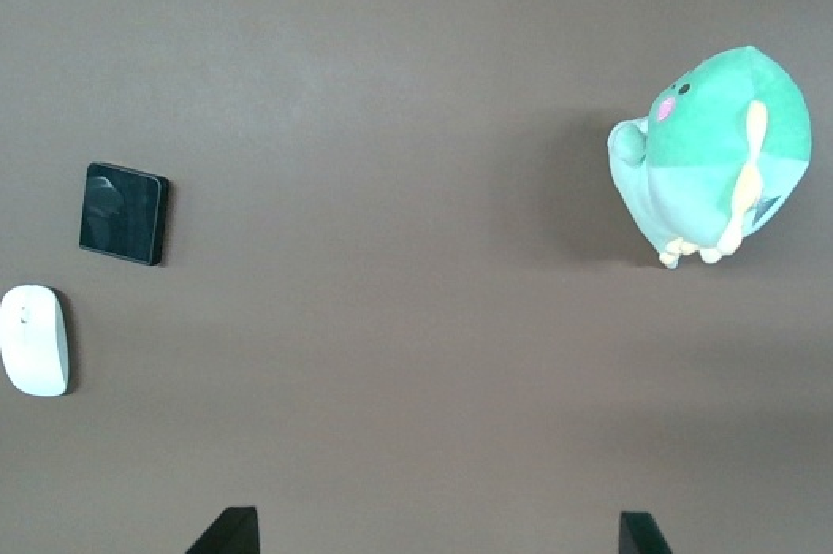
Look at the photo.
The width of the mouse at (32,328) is 6 cm.
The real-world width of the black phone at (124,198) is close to 8 cm.
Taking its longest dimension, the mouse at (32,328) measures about 11 cm.
